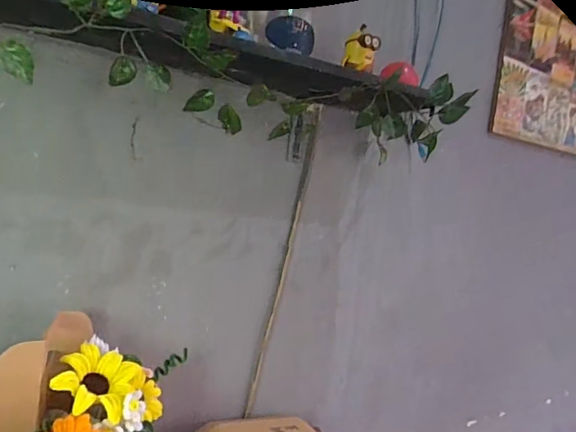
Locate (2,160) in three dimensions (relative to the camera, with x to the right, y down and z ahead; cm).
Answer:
(-35.0, -6.8, 56.2)

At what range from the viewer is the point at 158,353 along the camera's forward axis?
675 millimetres

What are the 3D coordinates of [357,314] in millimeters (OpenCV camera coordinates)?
(131, 185, 863)

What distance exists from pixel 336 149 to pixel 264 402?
44.4cm

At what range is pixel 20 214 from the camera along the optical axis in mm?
578

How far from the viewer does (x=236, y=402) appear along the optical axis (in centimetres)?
75.0

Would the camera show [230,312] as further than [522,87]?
No

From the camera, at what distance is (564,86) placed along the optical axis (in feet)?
3.651

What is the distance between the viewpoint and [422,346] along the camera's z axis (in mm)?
1298

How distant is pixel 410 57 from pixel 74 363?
2.414 ft

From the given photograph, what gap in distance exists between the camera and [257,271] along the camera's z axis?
0.750 m

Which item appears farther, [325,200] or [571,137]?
[571,137]

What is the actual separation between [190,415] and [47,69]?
0.530 m

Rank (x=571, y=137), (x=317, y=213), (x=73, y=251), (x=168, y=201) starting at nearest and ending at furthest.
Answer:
(x=73, y=251)
(x=168, y=201)
(x=317, y=213)
(x=571, y=137)

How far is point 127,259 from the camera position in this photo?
645 millimetres

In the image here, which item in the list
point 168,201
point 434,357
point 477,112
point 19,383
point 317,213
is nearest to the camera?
point 19,383

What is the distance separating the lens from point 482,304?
1244 mm

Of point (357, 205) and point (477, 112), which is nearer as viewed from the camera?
point (357, 205)

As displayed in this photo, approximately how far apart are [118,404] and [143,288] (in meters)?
0.181

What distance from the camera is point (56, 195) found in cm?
59.3

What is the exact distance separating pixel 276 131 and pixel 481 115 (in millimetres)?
605

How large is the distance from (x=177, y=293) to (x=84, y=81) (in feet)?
1.048

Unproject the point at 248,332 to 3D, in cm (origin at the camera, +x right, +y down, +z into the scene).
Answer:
(-6.4, 18.9, 74.7)
